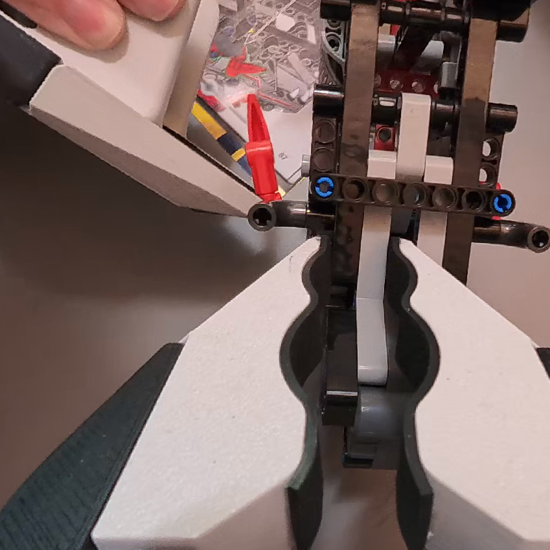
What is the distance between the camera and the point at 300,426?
78 millimetres

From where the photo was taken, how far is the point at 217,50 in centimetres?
23.3

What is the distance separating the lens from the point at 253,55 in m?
0.232

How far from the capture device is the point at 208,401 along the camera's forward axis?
84mm

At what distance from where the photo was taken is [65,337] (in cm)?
22.1

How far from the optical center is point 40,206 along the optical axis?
0.758ft

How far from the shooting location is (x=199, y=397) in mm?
85

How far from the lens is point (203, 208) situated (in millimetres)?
161
